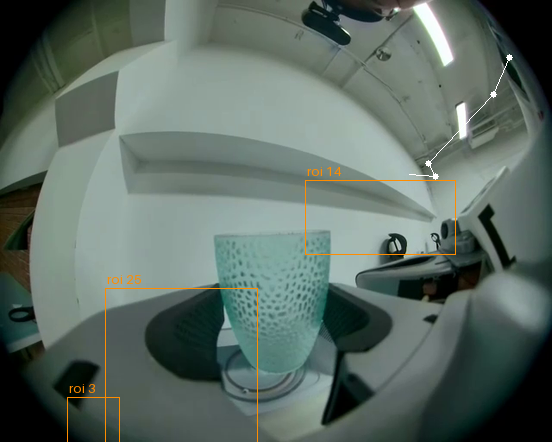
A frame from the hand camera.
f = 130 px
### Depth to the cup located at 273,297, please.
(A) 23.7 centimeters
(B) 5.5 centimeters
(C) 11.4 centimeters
(B)

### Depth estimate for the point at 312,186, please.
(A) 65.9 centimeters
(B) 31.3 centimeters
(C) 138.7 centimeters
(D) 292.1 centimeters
(A)

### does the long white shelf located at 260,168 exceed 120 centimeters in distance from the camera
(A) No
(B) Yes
(A)

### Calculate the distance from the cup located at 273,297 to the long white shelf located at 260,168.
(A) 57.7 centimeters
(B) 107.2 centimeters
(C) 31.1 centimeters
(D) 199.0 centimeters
(A)

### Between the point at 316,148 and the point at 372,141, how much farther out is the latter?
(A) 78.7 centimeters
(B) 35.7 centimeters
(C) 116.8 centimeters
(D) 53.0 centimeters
(B)

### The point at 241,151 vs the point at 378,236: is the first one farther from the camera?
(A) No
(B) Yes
(A)

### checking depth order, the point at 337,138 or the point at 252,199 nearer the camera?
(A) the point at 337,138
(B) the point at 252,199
(B)

